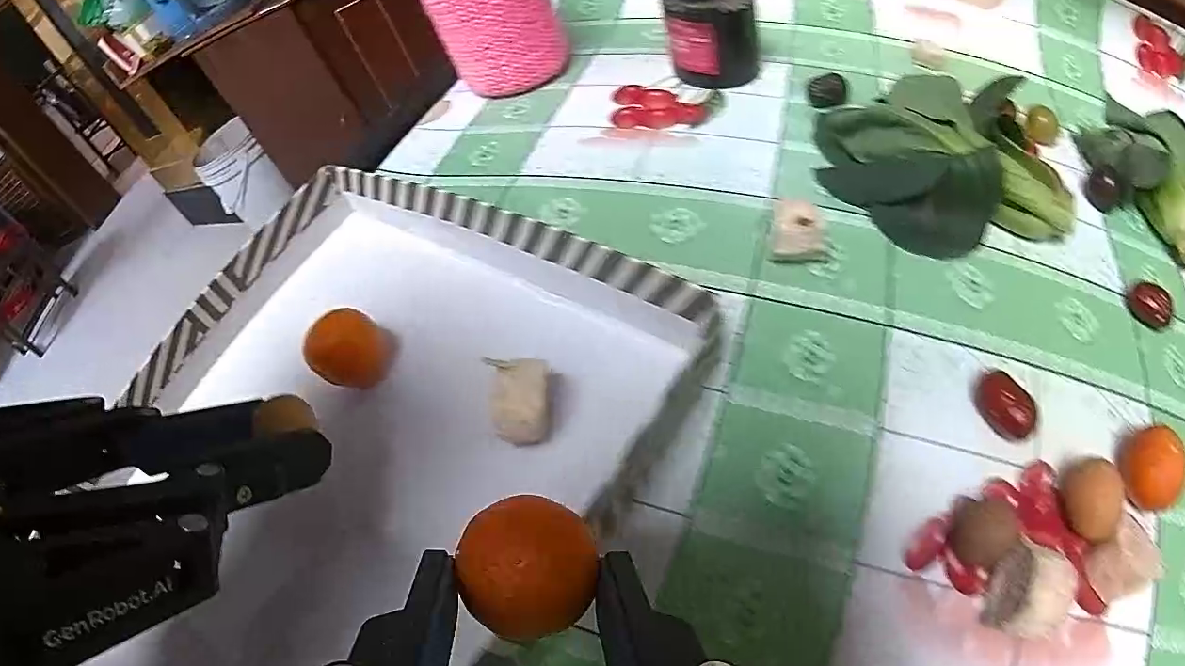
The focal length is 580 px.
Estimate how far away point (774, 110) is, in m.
0.269
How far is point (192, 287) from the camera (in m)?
1.809
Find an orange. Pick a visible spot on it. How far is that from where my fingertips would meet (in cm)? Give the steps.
Where the fingertips would meet: pixel (525, 579), depth: about 12.9 cm
Orange: pixel (527, 567), depth: about 11.1 cm
Forward = object depth - fingertip depth = 11.1 - 12.9 = -1.8 cm
Right of the fingertips: about 0.0 cm
Down from the fingertips: about -0.8 cm
Distance = sqrt(forward^2 + right^2 + down^2) = sqrt((-1.8)^2 + 0.0^2 + (-0.8)^2) = 2.0 cm
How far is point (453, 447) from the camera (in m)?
0.219
